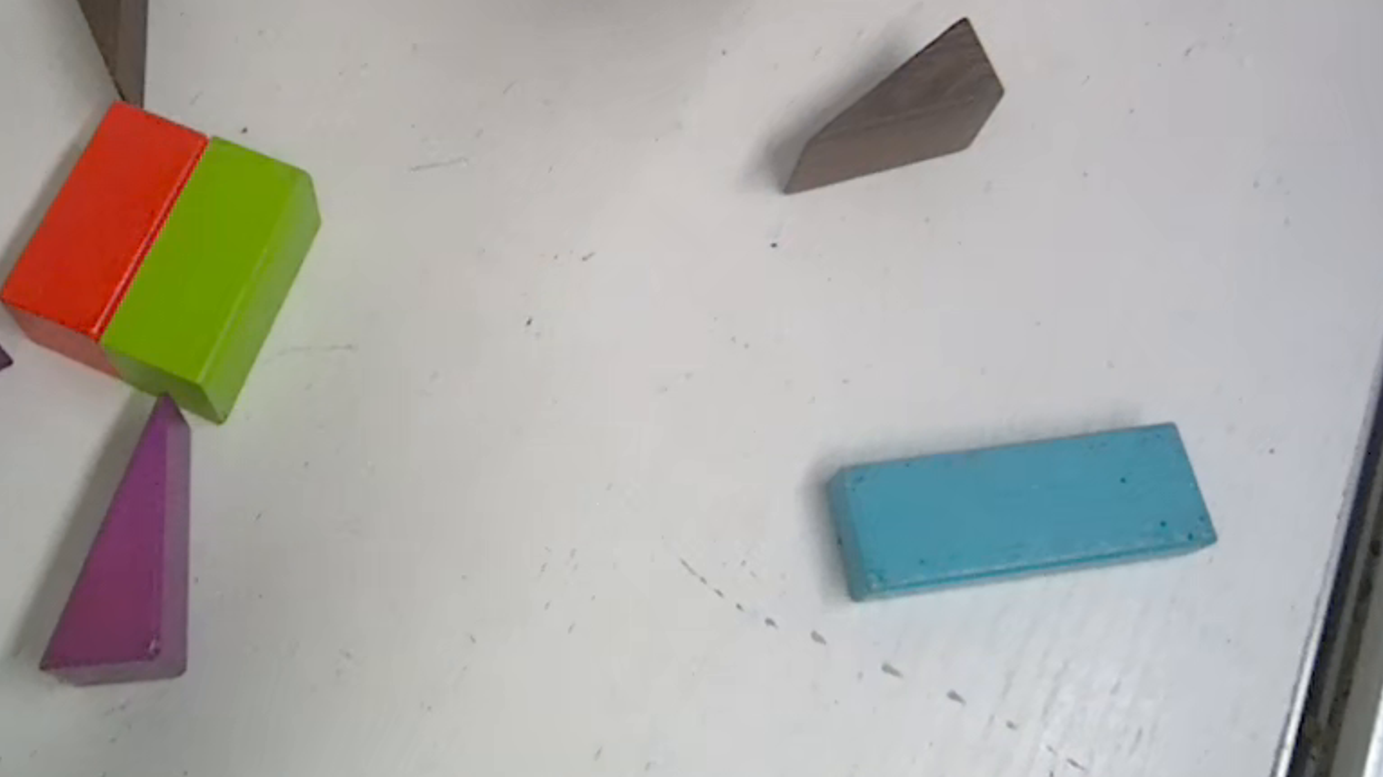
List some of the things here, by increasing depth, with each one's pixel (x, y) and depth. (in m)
1. purple triangular block: [125, 613], 0.272 m
2. blue rectangular block: [924, 523], 0.299 m
3. green block: [197, 312], 0.303 m
4. orange rectangular block: [89, 246], 0.310 m
5. brown triangular block: [940, 100], 0.336 m

